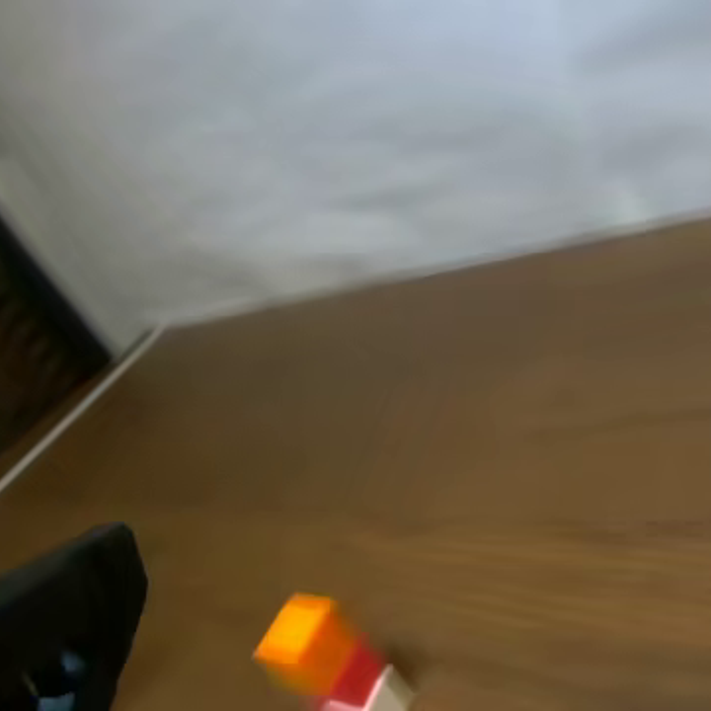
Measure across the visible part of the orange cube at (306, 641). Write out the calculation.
True size ≈ 3.7 cm
Opposite edges: (275, 622), (344, 665)
Size in the image = √((344 − 275)² + (665 − 622)²) = 81 px
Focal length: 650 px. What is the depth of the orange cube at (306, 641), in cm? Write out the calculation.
Depth = focal length × true size / size in the image = 650 × 3.7 / 81 = 29.7 cm
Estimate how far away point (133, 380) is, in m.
0.954
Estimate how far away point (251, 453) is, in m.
0.610
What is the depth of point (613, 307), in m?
0.551
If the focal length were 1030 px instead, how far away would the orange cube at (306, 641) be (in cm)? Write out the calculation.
Depth = focal length × true size / size in the image = 1030 × 3.7 / 81 = 47.0 cm
